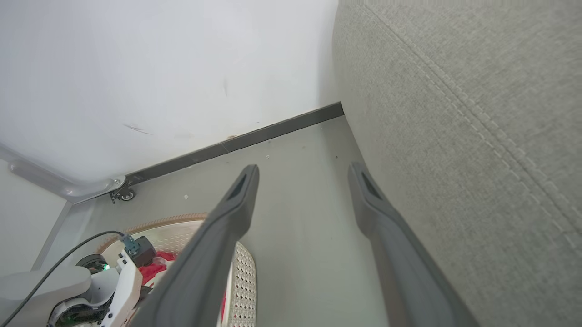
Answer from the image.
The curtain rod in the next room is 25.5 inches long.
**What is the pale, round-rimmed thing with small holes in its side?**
It is a basket.

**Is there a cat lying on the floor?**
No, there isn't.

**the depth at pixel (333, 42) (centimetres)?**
34.5

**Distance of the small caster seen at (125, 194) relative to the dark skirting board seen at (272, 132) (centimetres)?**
47.9

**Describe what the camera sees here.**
Two dark gripper fingers point out over a plain grey floor, with a pale wall and a dark strip along its base behind them. A large piece covered in stitched grey fabric fills the right side. At the lower left, a perforated basket holds something red, with part of a white device and a black cable in front of it.

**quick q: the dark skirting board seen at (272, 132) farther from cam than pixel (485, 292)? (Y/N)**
Y

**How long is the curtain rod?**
25.5 inches

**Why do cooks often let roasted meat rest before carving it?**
Resting helps the meat hold on to more of its juices when it is cut.

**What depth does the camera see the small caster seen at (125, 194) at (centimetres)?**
65.3

